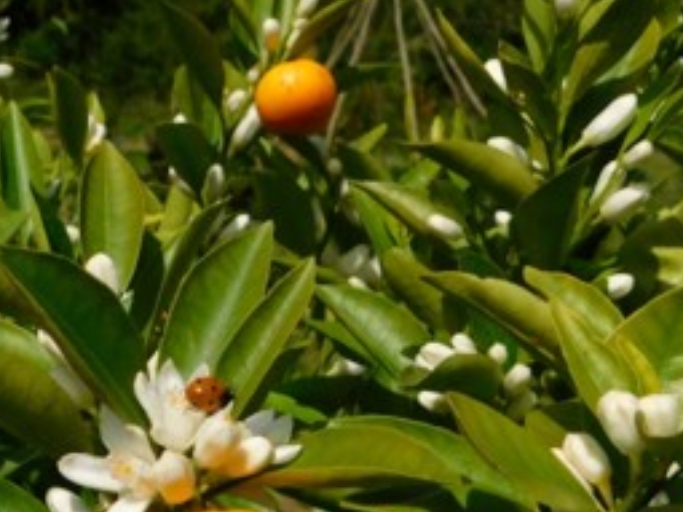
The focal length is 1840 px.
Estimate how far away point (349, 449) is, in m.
0.39
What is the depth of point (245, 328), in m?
0.41
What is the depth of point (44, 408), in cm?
40.5
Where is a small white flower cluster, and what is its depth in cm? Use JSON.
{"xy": [172, 451], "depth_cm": 38.6}
